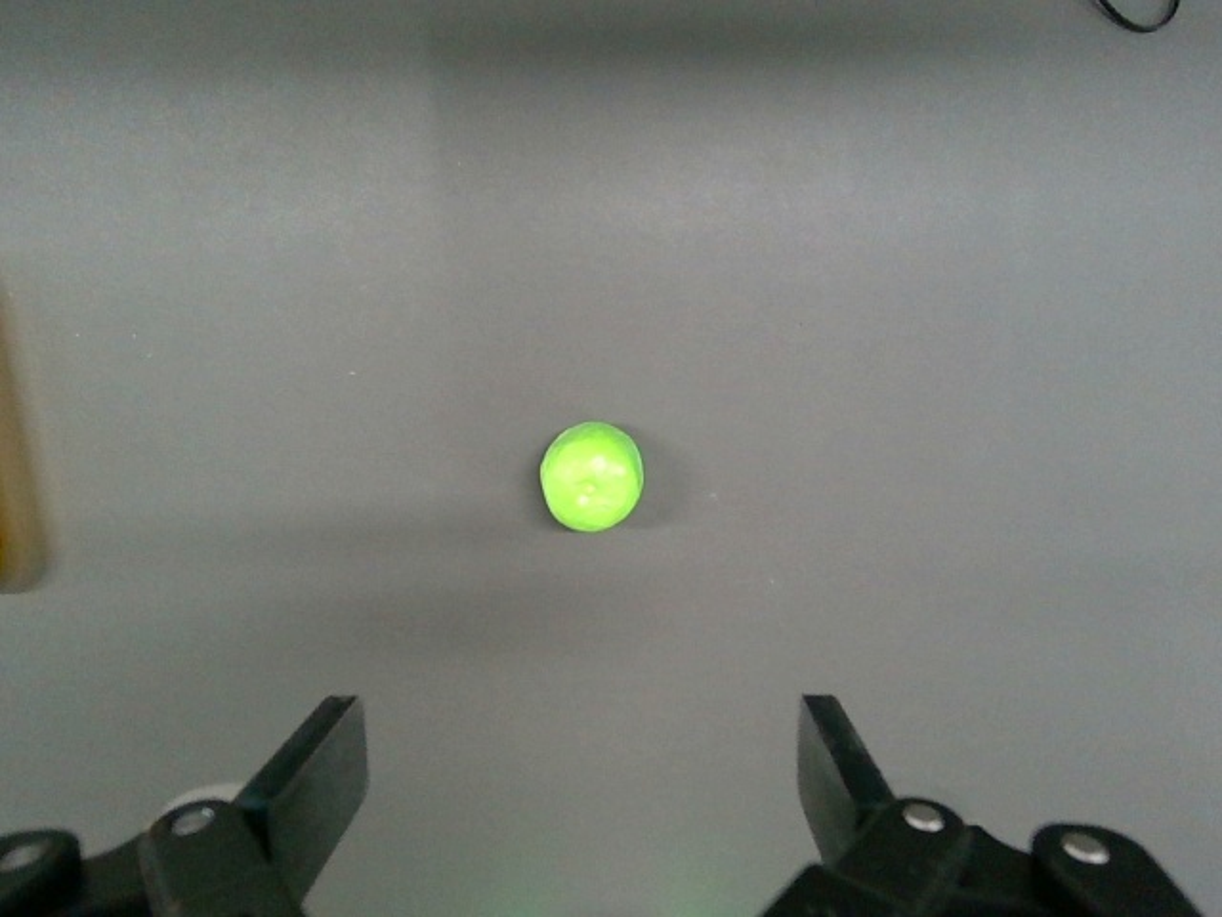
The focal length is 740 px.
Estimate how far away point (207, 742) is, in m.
0.63
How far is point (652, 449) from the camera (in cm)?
57.5
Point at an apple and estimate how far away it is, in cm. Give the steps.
Position in the image: (594, 474)
Edge pixels: (575, 427), (609, 529)
Size in pixels = sqrt((609 - 575)^2 + (529 - 427)^2) = 108 px
True size: about 7.6 cm
Depth = focal length * true size / size in pixels = 740 * 7.6 / 108 = 52.1 cm
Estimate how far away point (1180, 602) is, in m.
0.60
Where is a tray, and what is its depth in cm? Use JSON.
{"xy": [18, 459], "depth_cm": 57.6}
